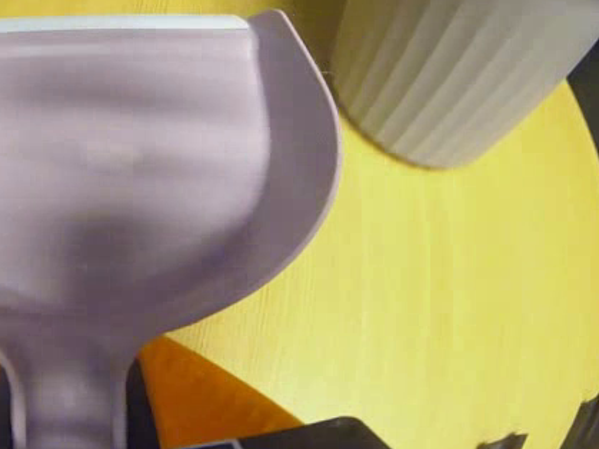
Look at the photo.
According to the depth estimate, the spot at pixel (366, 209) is 343mm from the camera.
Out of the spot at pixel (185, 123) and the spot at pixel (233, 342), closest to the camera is the spot at pixel (185, 123).
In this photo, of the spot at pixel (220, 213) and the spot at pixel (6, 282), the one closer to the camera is the spot at pixel (6, 282).
